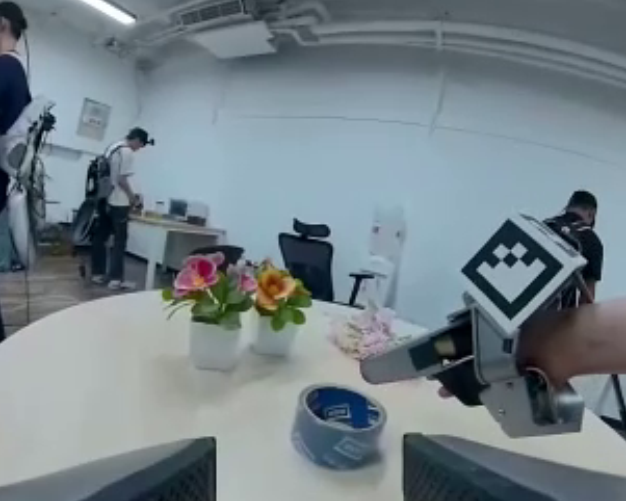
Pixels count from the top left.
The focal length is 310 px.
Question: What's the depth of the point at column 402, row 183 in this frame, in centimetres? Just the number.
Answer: 287.5

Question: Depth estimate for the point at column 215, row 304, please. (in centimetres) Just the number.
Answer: 36.7

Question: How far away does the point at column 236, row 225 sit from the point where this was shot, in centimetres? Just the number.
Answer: 361.6

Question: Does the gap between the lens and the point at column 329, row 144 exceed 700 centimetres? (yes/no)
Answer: no

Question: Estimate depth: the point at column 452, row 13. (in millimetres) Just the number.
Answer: 2510

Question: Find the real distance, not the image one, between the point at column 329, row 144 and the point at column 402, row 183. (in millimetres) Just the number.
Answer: 872

